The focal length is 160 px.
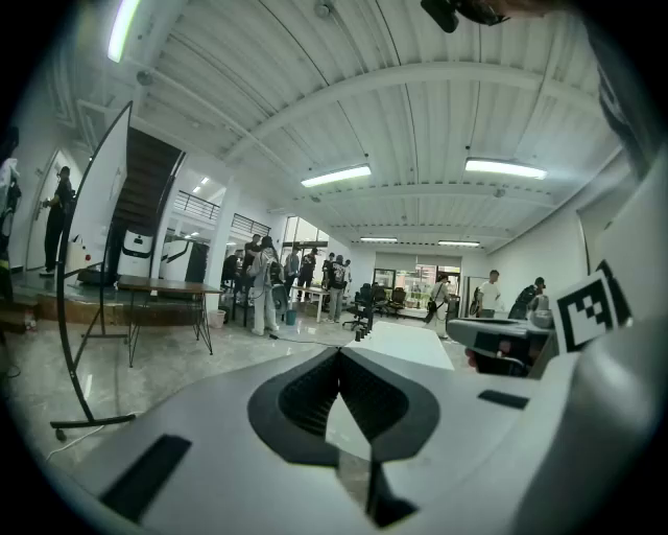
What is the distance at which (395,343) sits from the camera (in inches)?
52.25

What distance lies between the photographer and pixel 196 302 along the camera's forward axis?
2.156 metres

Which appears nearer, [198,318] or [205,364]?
[205,364]

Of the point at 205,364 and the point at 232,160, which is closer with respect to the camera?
the point at 205,364

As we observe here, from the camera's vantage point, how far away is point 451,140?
1386 mm

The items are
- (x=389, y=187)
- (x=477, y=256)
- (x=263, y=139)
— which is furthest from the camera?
(x=477, y=256)

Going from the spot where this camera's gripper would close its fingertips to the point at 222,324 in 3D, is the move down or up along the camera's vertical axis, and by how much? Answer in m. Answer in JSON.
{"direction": "down", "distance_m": 0.938}

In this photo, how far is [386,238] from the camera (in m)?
4.808

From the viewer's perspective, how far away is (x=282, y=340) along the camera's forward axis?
2.287 metres

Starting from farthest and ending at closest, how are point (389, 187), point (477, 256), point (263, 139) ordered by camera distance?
point (477, 256), point (389, 187), point (263, 139)

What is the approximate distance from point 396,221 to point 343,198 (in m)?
1.806

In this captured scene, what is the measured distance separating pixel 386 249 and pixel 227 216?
485.2cm

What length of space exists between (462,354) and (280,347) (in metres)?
3.161

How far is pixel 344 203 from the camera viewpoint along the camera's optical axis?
11.851 feet

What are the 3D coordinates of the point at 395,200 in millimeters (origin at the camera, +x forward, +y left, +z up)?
(3115, -1236, 1452)

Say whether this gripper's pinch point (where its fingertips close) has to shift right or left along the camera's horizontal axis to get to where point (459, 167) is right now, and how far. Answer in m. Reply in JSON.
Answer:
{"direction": "right", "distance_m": 1.828}

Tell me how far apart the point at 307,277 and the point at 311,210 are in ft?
6.744

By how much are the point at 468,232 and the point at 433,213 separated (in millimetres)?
1295

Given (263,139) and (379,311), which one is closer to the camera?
(263,139)

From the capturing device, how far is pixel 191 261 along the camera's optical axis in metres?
2.185

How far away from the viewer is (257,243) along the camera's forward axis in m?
3.799

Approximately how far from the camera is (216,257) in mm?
2260

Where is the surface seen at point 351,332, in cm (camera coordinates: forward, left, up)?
(320.2, -29.6, -138.4)

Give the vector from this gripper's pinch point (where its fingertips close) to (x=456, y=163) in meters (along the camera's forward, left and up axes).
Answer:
(1.606, -1.728, 1.574)

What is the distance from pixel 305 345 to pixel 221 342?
120.1cm

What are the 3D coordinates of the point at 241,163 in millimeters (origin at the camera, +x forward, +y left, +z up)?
(2360, 1785, 1949)

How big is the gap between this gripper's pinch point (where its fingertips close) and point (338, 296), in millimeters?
3817
